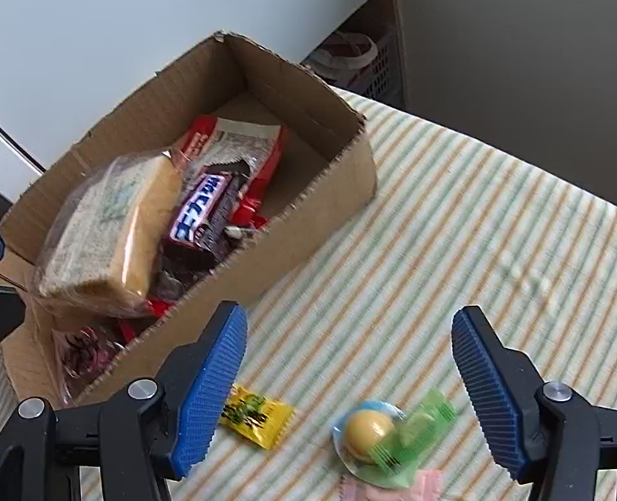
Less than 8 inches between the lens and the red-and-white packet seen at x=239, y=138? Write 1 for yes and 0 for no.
0

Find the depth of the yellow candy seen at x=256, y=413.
approximately 8.1 inches

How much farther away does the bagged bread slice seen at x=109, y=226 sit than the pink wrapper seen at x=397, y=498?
approximately 1.7 inches

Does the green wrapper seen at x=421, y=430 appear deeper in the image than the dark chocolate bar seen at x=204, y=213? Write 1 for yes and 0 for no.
0

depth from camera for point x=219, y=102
approximately 12.0 inches

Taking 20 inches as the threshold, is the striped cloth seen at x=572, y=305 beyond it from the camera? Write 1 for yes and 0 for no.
0

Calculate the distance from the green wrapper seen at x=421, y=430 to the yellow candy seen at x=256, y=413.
approximately 3.4 inches

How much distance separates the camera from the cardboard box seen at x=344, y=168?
approximately 7.6 inches

